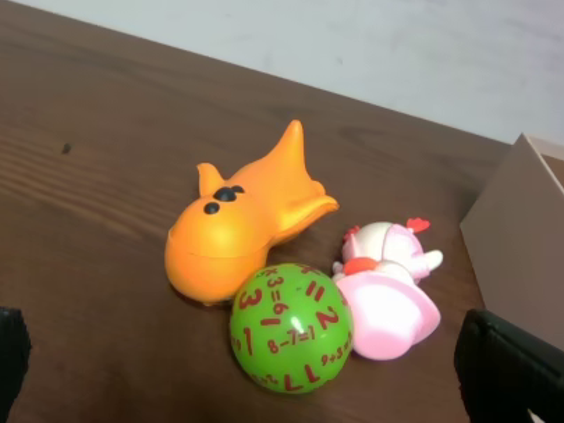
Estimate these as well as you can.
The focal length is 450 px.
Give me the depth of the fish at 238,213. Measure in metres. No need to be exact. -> 0.26m
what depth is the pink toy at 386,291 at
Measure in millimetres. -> 253mm
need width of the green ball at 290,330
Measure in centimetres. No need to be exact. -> 6cm
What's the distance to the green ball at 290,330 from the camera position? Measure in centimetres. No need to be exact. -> 21cm
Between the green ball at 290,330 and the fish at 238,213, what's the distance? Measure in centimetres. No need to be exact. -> 7cm
